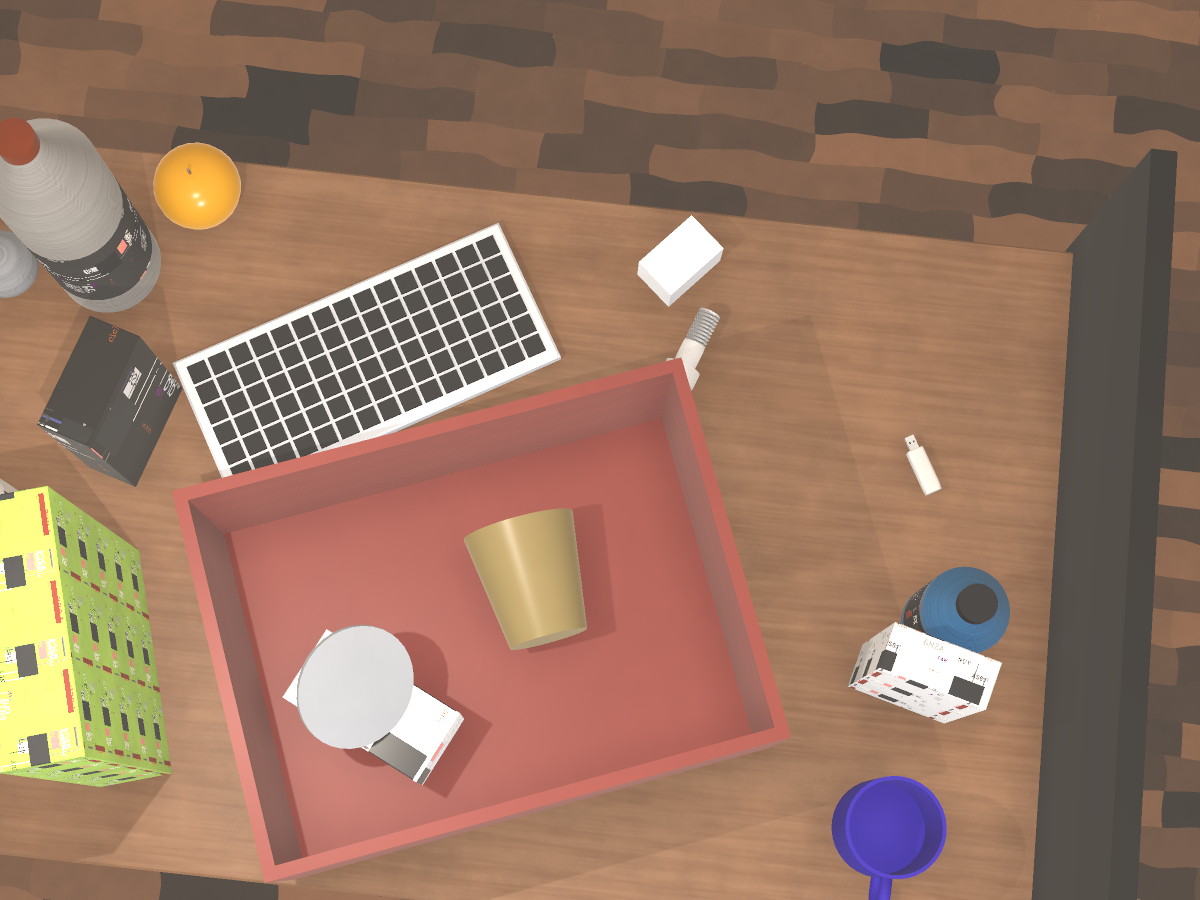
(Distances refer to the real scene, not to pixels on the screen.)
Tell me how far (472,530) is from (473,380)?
0.126 m

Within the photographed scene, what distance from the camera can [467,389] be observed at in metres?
1.704

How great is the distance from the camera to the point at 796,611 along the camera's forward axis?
1687 mm

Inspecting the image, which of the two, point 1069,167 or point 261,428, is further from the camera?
point 1069,167

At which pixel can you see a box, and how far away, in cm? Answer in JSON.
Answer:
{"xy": [924, 674], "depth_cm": 150.9}

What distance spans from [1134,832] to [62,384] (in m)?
0.853

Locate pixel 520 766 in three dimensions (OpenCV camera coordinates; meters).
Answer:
(-0.065, 0.259, 1.655)

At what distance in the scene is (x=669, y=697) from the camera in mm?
1668

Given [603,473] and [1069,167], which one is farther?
[1069,167]

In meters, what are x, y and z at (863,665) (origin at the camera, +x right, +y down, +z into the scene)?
(0.211, 0.173, 1.618)

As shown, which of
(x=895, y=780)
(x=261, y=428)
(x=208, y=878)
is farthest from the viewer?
(x=208, y=878)

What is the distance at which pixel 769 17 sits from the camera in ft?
8.505

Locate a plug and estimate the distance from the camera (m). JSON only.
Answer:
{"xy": [922, 466], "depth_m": 1.701}

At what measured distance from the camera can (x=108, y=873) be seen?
2.369m

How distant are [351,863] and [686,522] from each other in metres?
0.392

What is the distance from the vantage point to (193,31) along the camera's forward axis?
8.445 feet

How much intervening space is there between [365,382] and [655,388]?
10.52 inches

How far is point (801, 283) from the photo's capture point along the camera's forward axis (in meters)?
1.742

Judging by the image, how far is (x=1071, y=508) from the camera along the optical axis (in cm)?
165.5
